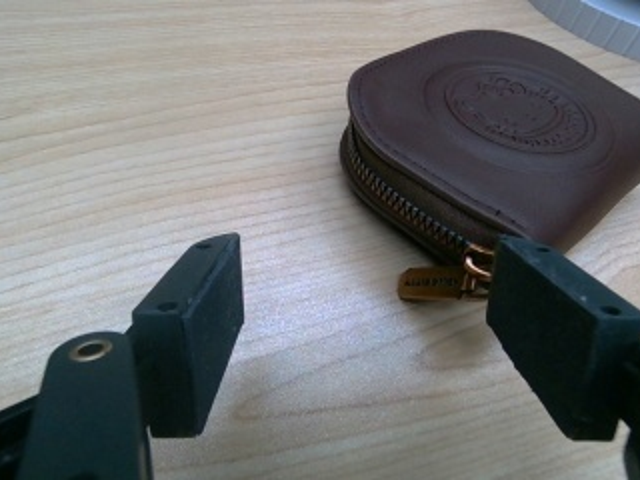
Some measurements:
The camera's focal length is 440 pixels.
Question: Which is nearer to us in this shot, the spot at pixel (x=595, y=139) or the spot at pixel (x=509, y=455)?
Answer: the spot at pixel (x=509, y=455)

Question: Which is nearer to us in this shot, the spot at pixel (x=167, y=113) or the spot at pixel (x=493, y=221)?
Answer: the spot at pixel (x=493, y=221)

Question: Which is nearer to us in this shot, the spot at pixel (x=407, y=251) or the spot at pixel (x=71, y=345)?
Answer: the spot at pixel (x=71, y=345)

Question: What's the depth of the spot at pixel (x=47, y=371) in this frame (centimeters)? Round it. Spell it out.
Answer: six centimetres

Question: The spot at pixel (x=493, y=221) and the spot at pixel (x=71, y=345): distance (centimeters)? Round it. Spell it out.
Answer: ten centimetres

